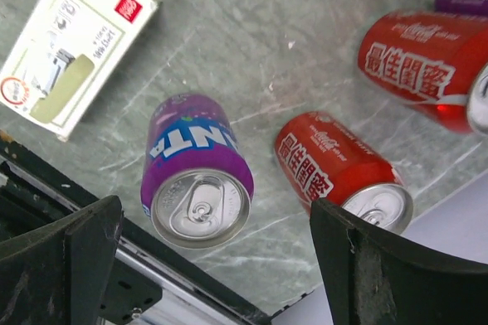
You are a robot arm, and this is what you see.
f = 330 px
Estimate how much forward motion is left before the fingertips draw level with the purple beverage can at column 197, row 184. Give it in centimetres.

1.6

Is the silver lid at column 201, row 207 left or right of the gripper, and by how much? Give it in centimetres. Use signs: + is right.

-1.2

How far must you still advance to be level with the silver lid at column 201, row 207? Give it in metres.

0.011

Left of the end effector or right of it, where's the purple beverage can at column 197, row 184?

left

